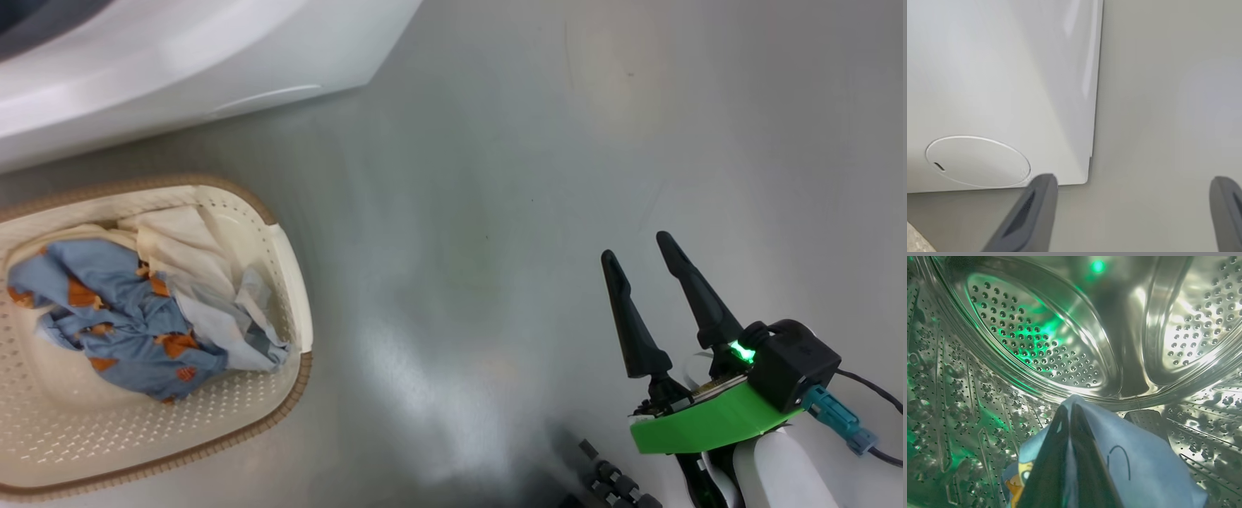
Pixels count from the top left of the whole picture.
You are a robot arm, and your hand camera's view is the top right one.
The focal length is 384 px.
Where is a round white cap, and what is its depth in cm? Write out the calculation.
Location: (977, 162)
Edges: (927, 162), (1028, 162)
Size in pixels = 1028 - 927 = 101 px
Physical size ≈ 11.1 cm
Distance from the camera = focal length * physical size / size in pixels = 384 * 11.1 / 101 = 42.2 cm
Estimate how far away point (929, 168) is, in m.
0.428
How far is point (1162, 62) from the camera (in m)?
0.570
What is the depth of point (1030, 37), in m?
0.276
